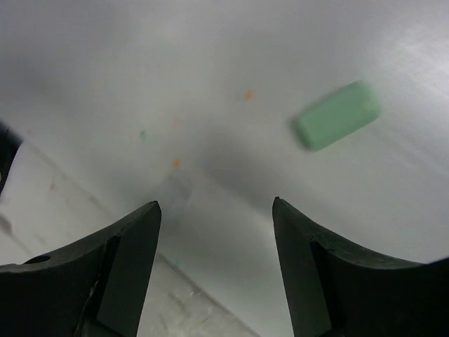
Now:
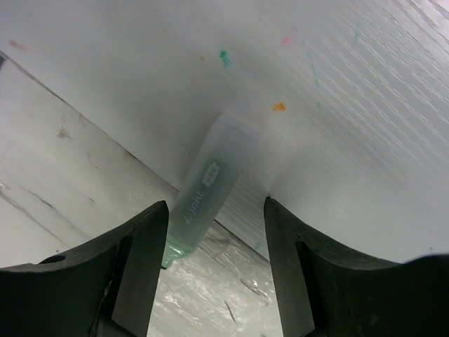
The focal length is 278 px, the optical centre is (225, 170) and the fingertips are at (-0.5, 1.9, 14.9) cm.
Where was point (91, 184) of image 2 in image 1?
[68, 221]
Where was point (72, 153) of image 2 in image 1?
[57, 199]
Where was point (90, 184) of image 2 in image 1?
[67, 221]
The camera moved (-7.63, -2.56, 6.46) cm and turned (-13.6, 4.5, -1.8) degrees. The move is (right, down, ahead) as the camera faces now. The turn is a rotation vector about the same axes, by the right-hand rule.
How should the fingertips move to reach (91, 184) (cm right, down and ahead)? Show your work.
Same point in image 1: (68, 221)
Lens distortion: small
Without the rotation = (68, 221) rotated by (13.6, -4.5, 1.8) degrees = (40, 150)
Shift in x = 40 − 91 = -51 px
Pixels from centre = 40 − 225 = -185 px
Depth = (focal length × move right − pixels from centre × move ahead) / shift = (278 × (-7.63) − (-185) × 6.46) / (-51) = (-2121.14 − (-1195.1)) / (-51) = -926.04 / (-51) = 18.2 cm
Right of the camera = (x − centre x) × depth / focal length = (91 − 225) × 18.2 / 278 = -8.8 cm
Down from the camera = (y − centre y) × depth / focal length = (184 − 170) × 18.2 / 278 = 0.9 cm
Offset = (right, down, depth) − fingertips = (-8.8, 0.9, 18.2) − (-0.5, 1.9, 14.9) = (-8.3, -1.0, 3.3) cm
Is that point where the fingertips would close? no
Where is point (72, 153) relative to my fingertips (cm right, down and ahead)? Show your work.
Same point in image 1: (57, 199)
Lens distortion: small
Without the rotation = (57, 199) rotated by (13.6, -4.5, 1.8) degrees = (25, 126)
Shift in x = 25 − 72 = -47 px
Pixels from centre = 25 − 225 = -200 px
Depth = (focal length × move right − pixels from centre × move ahead) / shift = (278 × (-7.63) − (-200) × 6.46) / (-47) = (-2121.14 − (-1292)) / (-47) = -829.14 / (-47) = 17.6 cm
Right of the camera = (x − centre x) × depth / focal length = (72 − 225) × 17.6 / 278 = -9.7 cm
Down from the camera = (y − centre y) × depth / focal length = (153 − 170) × 17.6 / 278 = -1.1 cm
Offset = (right, down, depth) − fingertips = (-9.7, -1.1, 17.6) − (-0.5, 1.9, 14.9) = (-9.2, -3.0, 2.7) cm
Is that point where the fingertips would close? no
